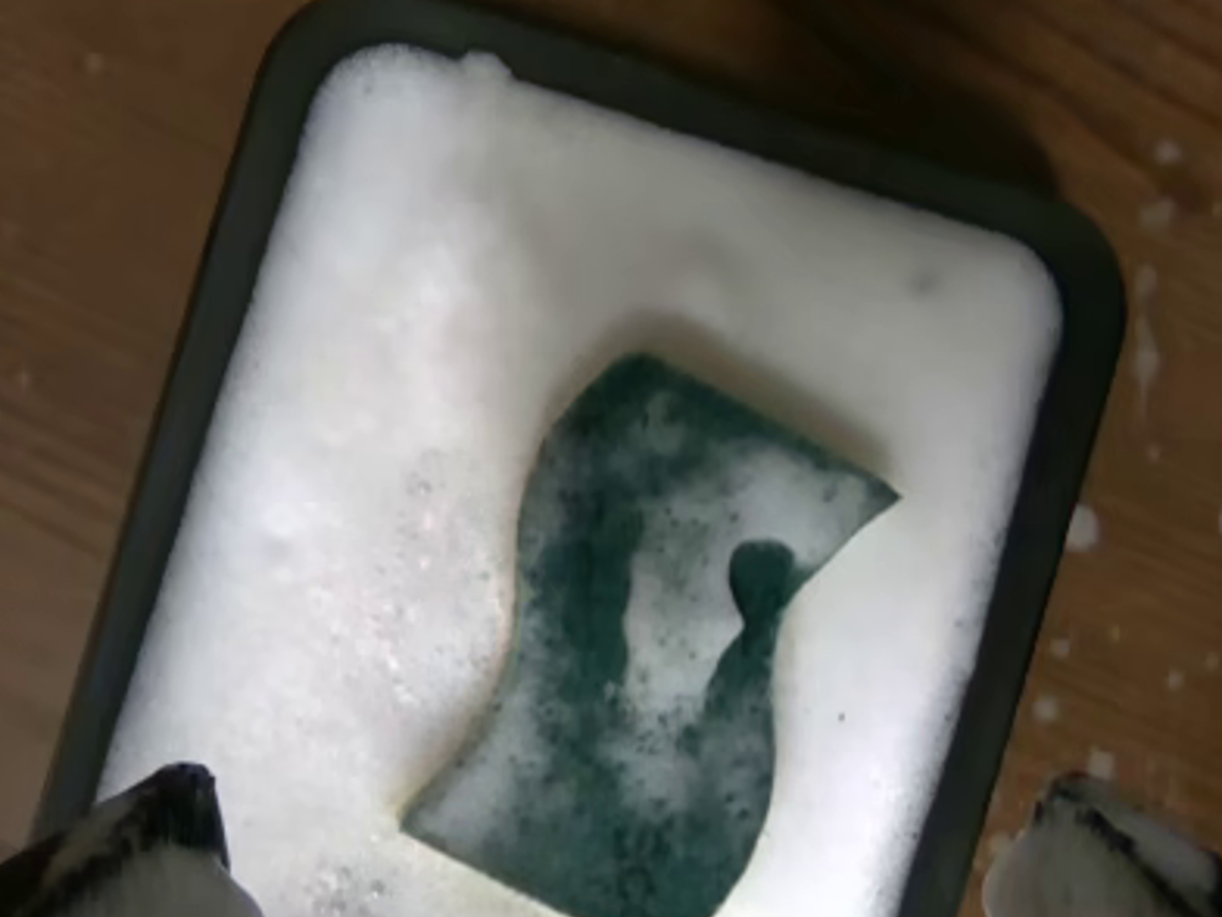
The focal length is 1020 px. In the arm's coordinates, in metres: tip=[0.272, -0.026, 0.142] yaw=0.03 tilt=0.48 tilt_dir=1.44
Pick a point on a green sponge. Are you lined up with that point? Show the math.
Green sponge: at (637, 653)
Where the gripper would land: (578, 638)
Error right in the image ≈ 0.012 m
Error up in the image ≈ -0.002 m
Image right, in the arm's axes = (cos(yaw), sin(yaw)) = (cos(0.03), sin(0.03)) = (1.000, 0.030)
Image up, in the arm's axes = (-sin(yaw), cos(yaw)) = (-0.030, 1.000)
Move = error right × image right + error up × image up = 0.012 × (1.000, 0.030) + (-0.002) × (-0.030, 1.000) = (0.012, -0.002) m
New position = tip + move = (0.272, -0.026) + (0.012, -0.002) = (0.284, -0.028) m
Distance to move = √(0.012² + (-0.002)²) = 0.012 m
Lined up (within 0.02 m)? 0.012 < 0.02, so yes
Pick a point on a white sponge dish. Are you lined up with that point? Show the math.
White sponge dish: at (201, 416)
Where the gripper would land: (578, 638)
Error right in the image ≈ -0.081 m
Error up in the image ≈ 0.046 m
Image right, in the arm's axes = (cos(yaw), sin(yaw)) = (cos(0.03), sin(0.03)) = (1.000, 0.030)
Image up, in the arm's axes = (-sin(yaw), cos(yaw)) = (-0.030, 1.000)
Move = error right × image right + error up × image up = -0.081 × (1.000, 0.030) + 0.046 × (-0.030, 1.000) = (-0.082, 0.044) m
New position = tip + move = (0.272, -0.026) + (-0.082, 0.044) = (0.190, 0.018) m
Distance to move = √((-0.082)² + 0.044²) = 0.093 m
Lined up (within 0.02 m)? 0.093 ≥ 0.02, so no
